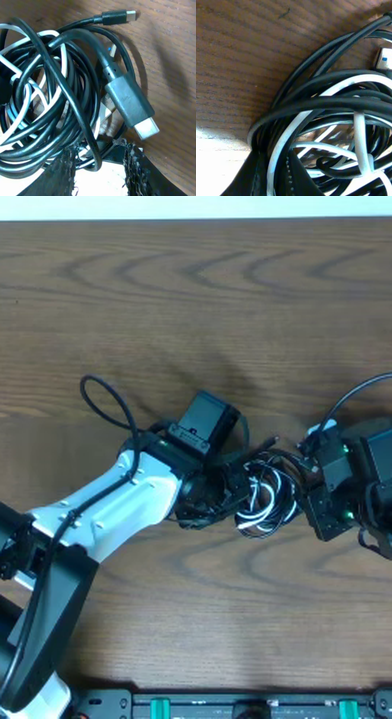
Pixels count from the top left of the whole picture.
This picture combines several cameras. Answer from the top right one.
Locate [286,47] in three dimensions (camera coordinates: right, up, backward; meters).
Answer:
(-0.004, 0.024, -0.083)

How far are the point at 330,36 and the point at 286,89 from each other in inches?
1.38

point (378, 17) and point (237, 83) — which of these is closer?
point (237, 83)

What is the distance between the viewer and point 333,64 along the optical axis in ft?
0.329

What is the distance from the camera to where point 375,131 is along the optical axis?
0.115m

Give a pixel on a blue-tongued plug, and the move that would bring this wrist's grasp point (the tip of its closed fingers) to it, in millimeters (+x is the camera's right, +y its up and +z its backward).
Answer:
(387, 58), offset (67, 57, -17)

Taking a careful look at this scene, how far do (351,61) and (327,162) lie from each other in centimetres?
6.5

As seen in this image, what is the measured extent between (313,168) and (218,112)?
0.231 ft

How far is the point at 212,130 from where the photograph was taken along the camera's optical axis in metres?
0.085

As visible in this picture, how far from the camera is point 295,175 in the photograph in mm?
62

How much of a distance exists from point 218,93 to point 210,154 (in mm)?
37

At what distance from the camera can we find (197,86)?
71 mm

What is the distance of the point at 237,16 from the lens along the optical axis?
6.7 cm

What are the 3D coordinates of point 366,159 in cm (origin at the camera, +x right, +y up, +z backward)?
(2.9, -2.5, -7.5)

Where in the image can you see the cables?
(344,125)

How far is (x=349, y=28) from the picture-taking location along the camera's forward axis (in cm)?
9.6

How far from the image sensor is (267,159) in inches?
3.10

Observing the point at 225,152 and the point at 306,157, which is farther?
the point at 306,157
